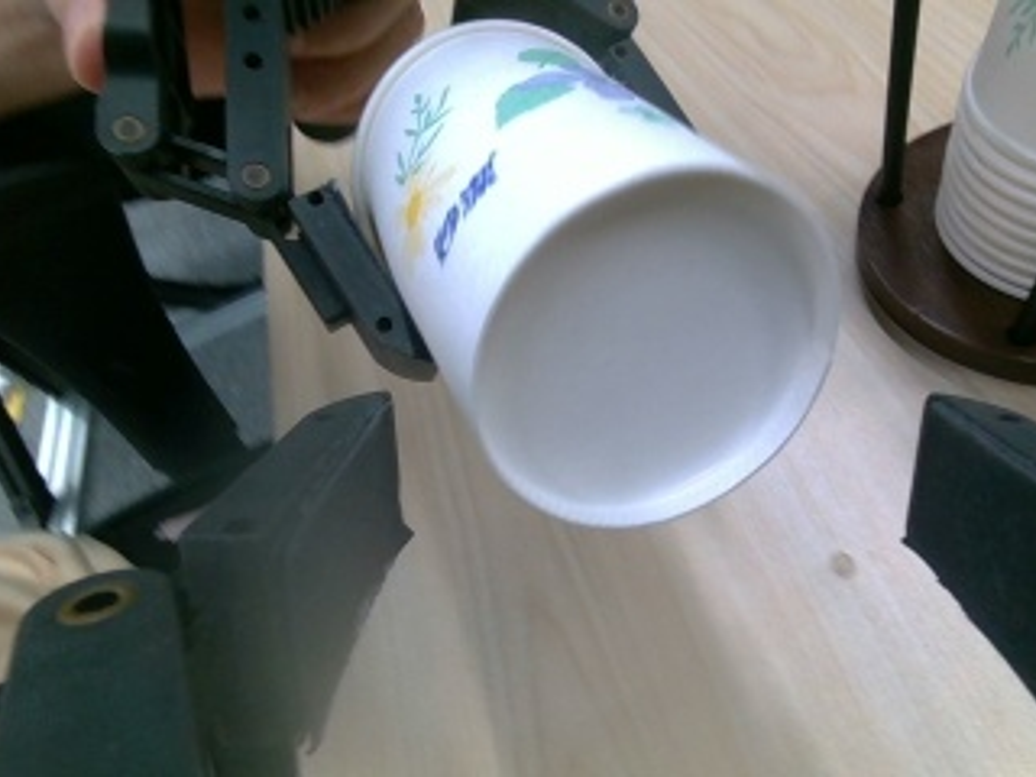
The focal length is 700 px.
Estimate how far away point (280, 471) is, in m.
0.074
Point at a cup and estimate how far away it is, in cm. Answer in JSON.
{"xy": [613, 263], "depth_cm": 8.4}
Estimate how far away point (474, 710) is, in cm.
17.9
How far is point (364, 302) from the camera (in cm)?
12.7
